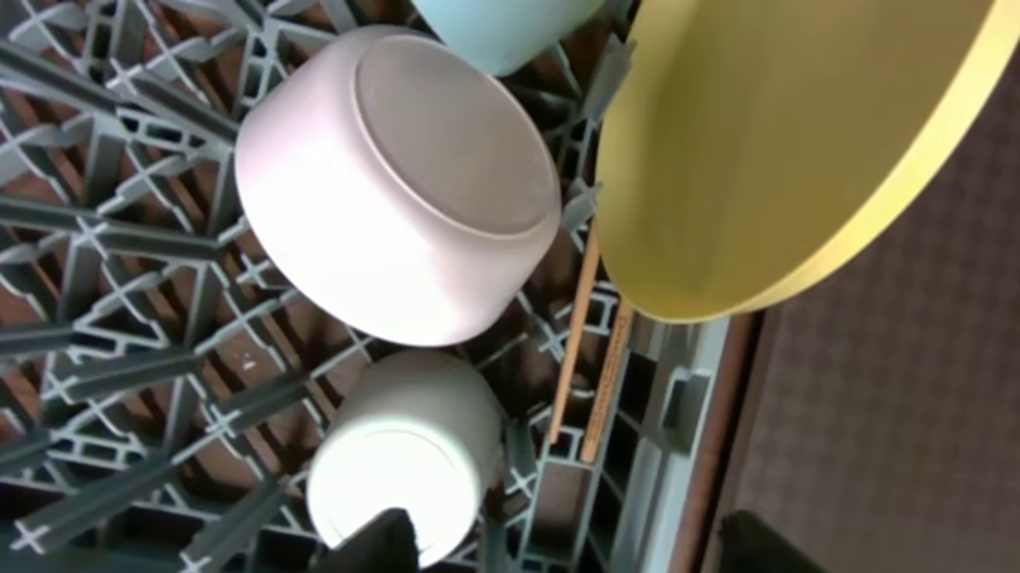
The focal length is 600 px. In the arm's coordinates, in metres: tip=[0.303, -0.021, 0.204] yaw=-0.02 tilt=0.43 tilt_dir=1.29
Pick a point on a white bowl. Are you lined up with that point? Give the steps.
White bowl: at (398, 183)
Going straight down, the gripper lands at: (508, 379)
Offset right in the image ≈ -0.037 m
Offset up in the image ≈ 0.073 m
Image right, in the arm's axes = (cos(yaw), sin(yaw)) = (cos(-0.02), sin(-0.02)) = (1.000, -0.020)
Image up, in the arm's axes = (-sin(yaw), cos(yaw)) = (0.020, 1.000)
Move = offset right × image right + offset up × image up = -0.037 × (1.000, -0.020) + 0.073 × (0.020, 1.000) = (-0.036, 0.074) m
New position = tip + move = (0.303, -0.021) + (-0.036, 0.074) = (0.267, 0.053) m
Distance to move = √((-0.036)² + 0.074²) = 0.082 m
Lined up (within 0.02 m)? 0.082 ≥ 0.02, so no
